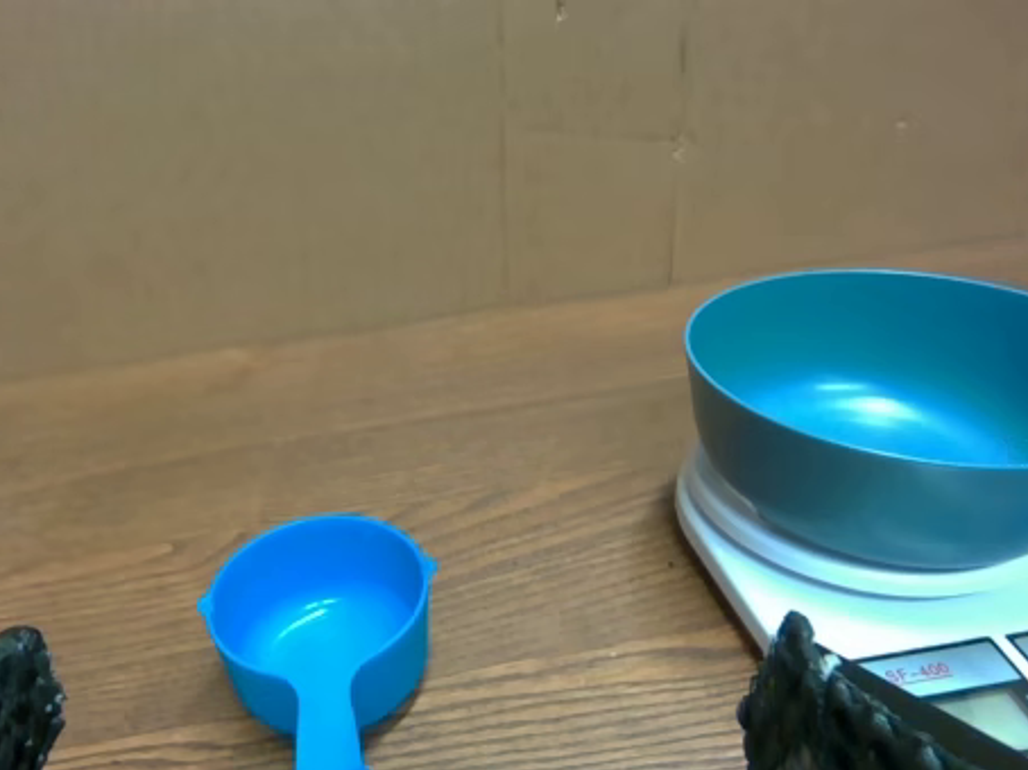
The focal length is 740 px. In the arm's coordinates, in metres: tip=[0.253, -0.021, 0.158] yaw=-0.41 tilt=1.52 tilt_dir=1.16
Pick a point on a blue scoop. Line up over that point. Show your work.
Blue scoop: at (315, 603)
Going straight down, the gripper lands: below the picture
Error right in the picture ≈ -0.058 m
Error up in the picture ≈ 0.180 m
Picture right, in the arm's axes = (cos(yaw), sin(yaw)) = (cos(-0.41), sin(-0.41)) = (0.917, -0.399)
Picture up, in the arm's axes = (-sin(yaw), cos(yaw)) = (0.399, 0.917)
Move = error right × picture right + error up × picture up = -0.058 × (0.917, -0.399) + 0.180 × (0.399, 0.917) = (0.019, 0.188) m
Goal = tip + move = (0.253, -0.021) + (0.019, 0.188) = (0.272, 0.167) m
Distance to move = √(0.019² + 0.188²) = 0.189 m
Lined up already (within 0.02 m)? 0.189 ≥ 0.02, so no
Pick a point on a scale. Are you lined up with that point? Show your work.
Scale: at (1006, 642)
Going straight down, the gripper lands: below the picture
Error right in the picture ≈ 0.204 m
Error up in the picture ≈ 0.125 m
Picture right, in the arm's axes = (cos(yaw), sin(yaw)) = (cos(-0.41), sin(-0.41)) = (0.917, -0.399)
Picture up, in the arm's axes = (-sin(yaw), cos(yaw)) = (0.399, 0.917)
Move = error right × picture right + error up × picture up = 0.204 × (0.917, -0.399) + 0.125 × (0.399, 0.917) = (0.237, 0.033) m
Goal = tip + move = (0.253, -0.021) + (0.237, 0.033) = (0.490, 0.012) m
Distance to move = √(0.237² + 0.033²) = 0.239 m
Lined up (within 0.02 m)? 0.239 ≥ 0.02, so no
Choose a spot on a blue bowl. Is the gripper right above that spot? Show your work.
Blue bowl: at (915, 399)
Going straight down, the gripper lands: below the picture
Error right in the picture ≈ 0.235 m
Error up in the picture ≈ 0.248 m
Picture right, in the arm's axes = (cos(yaw), sin(yaw)) = (cos(-0.41), sin(-0.41)) = (0.917, -0.399)
Picture up, in the arm's axes = (-sin(yaw), cos(yaw)) = (0.399, 0.917)
Move = error right × picture right + error up × picture up = 0.235 × (0.917, -0.399) + 0.248 × (0.399, 0.917) = (0.314, 0.134) m
Goal = tip + move = (0.253, -0.021) + (0.314, 0.134) = (0.567, 0.113) m
Distance to move = √(0.314² + 0.134²) = 0.341 m
Lined up (within 0.02 m)? 0.341 ≥ 0.02, so no
